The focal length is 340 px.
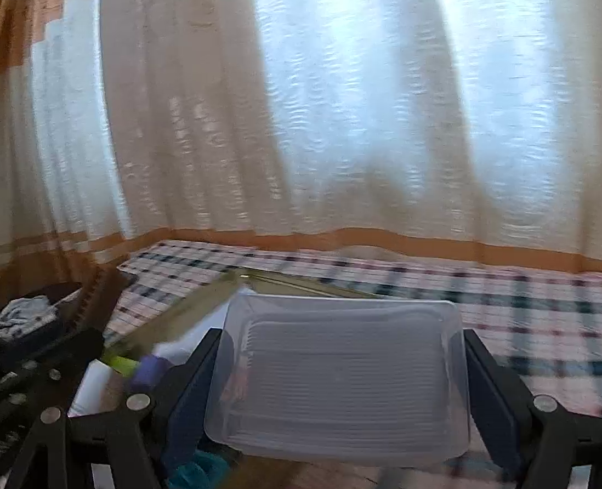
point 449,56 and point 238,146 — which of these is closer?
point 449,56

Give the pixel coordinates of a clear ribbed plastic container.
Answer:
[341,386]

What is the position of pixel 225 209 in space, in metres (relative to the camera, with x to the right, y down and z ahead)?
(-0.139, -0.063, 0.606)

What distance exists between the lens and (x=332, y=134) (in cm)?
46.2

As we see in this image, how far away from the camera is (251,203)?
0.567m

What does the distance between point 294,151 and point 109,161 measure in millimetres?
462

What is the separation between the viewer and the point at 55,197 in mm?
885

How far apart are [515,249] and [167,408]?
17.45 inches

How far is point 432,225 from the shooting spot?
0.430 m

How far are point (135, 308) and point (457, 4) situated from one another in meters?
0.582

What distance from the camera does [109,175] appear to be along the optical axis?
671mm

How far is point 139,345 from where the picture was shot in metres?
0.302

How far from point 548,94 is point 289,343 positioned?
1.244 ft

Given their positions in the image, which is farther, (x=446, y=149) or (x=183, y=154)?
(x=183, y=154)

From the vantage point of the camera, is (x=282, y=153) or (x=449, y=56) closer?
(x=449, y=56)

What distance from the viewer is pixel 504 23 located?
0.265 m

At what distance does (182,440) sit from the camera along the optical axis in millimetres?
74

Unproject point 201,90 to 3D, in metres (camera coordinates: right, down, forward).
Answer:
(-0.174, -0.256, 0.511)
